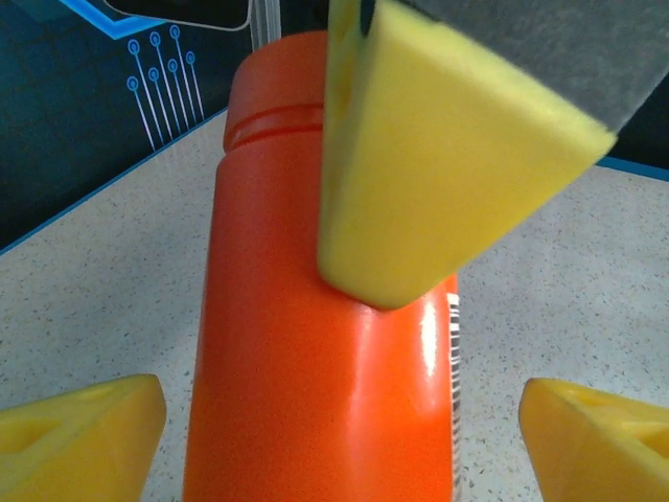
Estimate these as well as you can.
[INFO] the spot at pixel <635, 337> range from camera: 14 in
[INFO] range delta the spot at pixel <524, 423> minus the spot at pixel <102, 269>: -12 in
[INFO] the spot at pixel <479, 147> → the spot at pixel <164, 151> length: 23 in
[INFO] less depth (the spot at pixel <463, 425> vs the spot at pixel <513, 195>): The spot at pixel <513, 195>
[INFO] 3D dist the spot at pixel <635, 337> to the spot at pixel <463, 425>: 7 in
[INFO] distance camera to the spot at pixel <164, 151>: 22 in
